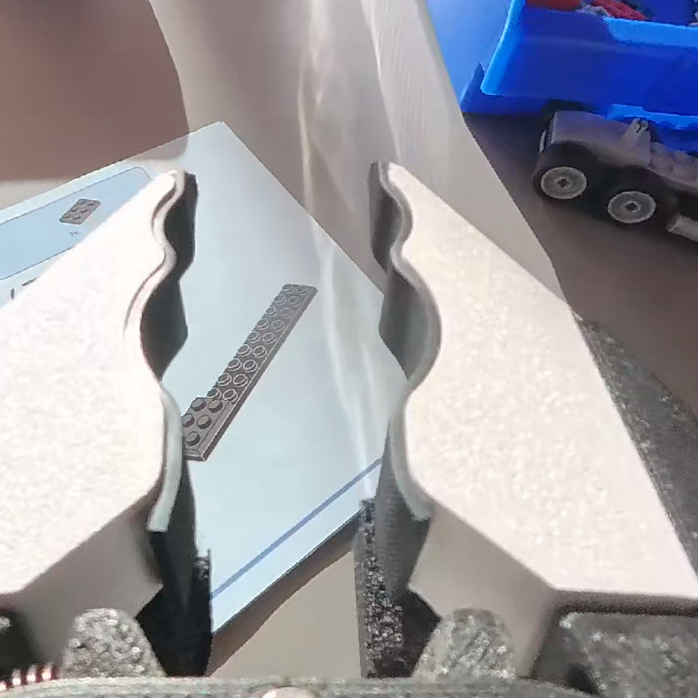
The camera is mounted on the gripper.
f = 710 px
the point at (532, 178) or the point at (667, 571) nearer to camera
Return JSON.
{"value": "point at (667, 571)"}
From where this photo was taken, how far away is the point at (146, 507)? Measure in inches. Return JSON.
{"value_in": 2.8}
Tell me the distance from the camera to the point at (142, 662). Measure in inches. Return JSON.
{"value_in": 2.4}
